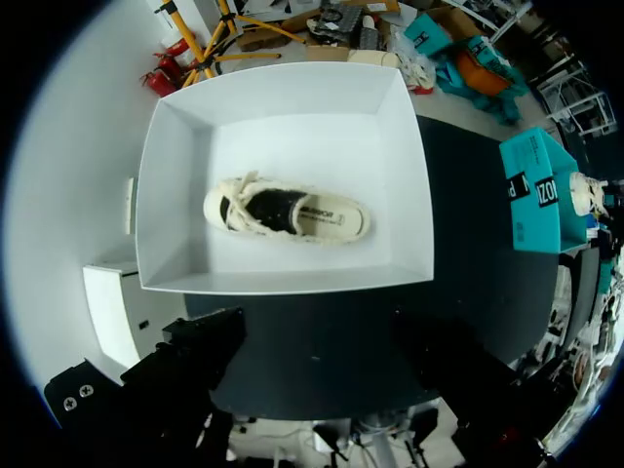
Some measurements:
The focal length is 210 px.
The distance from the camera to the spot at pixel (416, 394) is 35.0 cm.
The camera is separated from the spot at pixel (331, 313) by 34.6 cm.
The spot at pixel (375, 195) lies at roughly 34.3 cm from the camera.
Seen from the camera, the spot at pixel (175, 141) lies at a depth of 27.0 cm.
